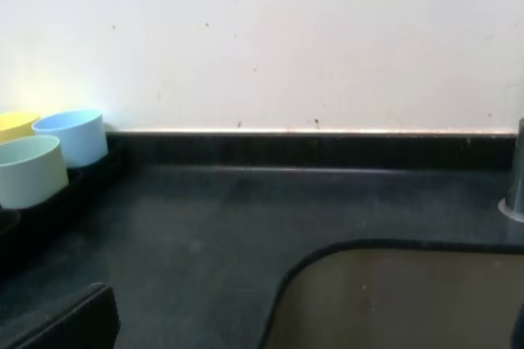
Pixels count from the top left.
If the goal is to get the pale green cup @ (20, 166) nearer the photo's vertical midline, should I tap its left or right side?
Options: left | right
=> left
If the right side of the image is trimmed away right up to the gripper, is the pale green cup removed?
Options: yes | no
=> no
